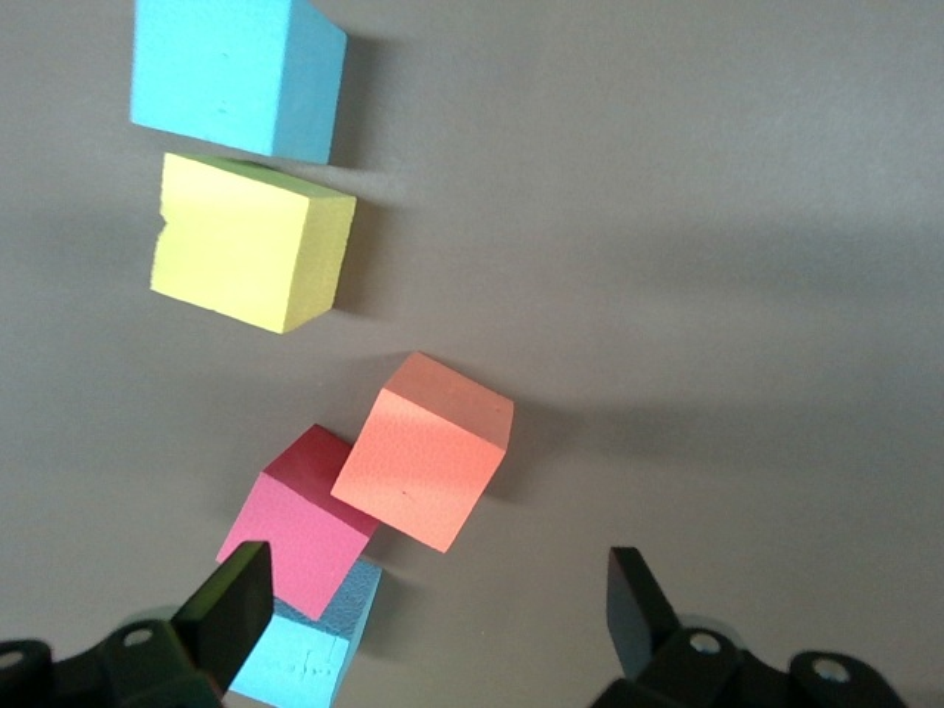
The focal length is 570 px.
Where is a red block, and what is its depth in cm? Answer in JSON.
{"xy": [297, 519], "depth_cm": 27.0}
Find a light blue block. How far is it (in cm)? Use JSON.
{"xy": [303, 652], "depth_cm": 29.4}
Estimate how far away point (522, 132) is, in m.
0.265
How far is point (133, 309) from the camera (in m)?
0.313
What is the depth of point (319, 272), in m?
0.266
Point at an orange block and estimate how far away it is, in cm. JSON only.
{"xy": [424, 450], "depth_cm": 24.9}
